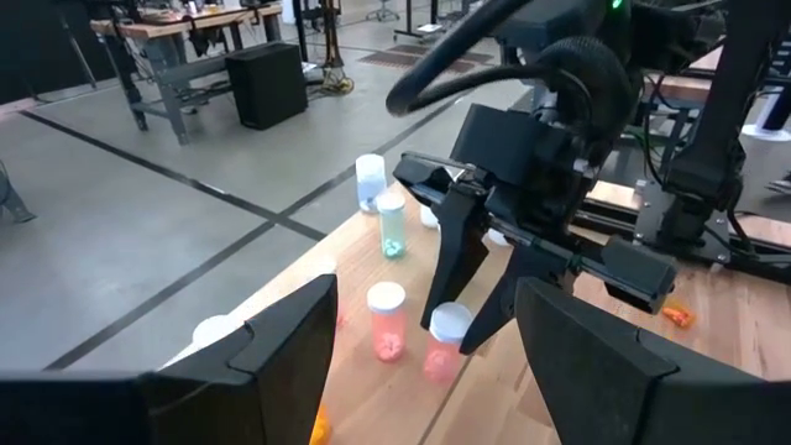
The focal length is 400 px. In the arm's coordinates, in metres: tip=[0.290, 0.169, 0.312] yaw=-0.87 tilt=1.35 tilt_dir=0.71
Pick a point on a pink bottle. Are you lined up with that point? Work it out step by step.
Pink bottle: pixel (441, 346)
Spot straight below the gripper: below the image
Error right in the image ≈ 0.012 m
Error up in the image ≈ 0.089 m
Image right, in the arm's axes = (cos(yaw), sin(yaw)) = (cos(-0.87), sin(-0.87)) = (0.645, -0.764)
Image up, in the arm's axes = (-sin(yaw), cos(yaw)) = (0.764, 0.645)
Move = error right · image right + error up · image up = 0.012 · (0.645, -0.764) + 0.089 · (0.764, 0.645) = (0.076, 0.048) m
Goal = tip + move = (0.290, 0.169) + (0.076, 0.048) = (0.366, 0.217) m
Length of the move = √(0.076² + 0.048²) = 0.090 m
Lined up (within 0.02 m)? 0.090 ≥ 0.02, so no
